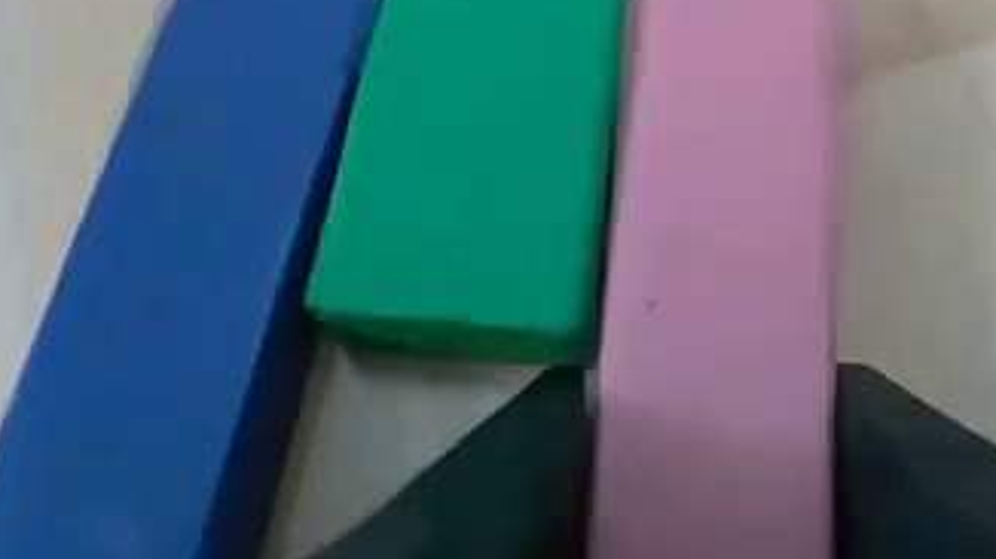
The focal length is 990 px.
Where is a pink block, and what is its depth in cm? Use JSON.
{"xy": [716, 371], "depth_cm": 9.4}
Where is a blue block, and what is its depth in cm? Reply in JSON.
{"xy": [117, 520], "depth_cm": 9.2}
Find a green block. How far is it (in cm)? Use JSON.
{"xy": [456, 270], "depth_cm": 9.9}
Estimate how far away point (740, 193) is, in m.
0.101
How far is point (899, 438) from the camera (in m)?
0.087
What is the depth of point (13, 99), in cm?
12.5
